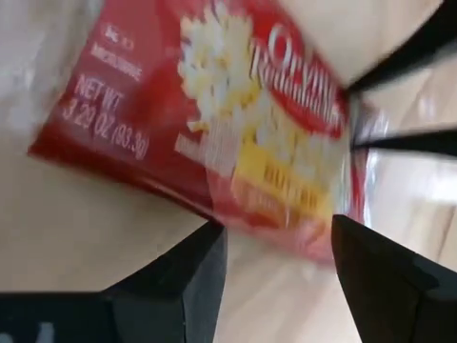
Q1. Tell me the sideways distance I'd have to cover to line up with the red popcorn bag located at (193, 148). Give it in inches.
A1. left 1.2 inches

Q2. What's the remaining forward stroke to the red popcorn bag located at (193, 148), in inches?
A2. 0.3 inches

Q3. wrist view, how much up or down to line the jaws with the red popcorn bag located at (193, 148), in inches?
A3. up 1.0 inches

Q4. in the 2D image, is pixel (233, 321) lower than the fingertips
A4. yes

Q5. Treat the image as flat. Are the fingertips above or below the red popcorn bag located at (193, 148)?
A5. below

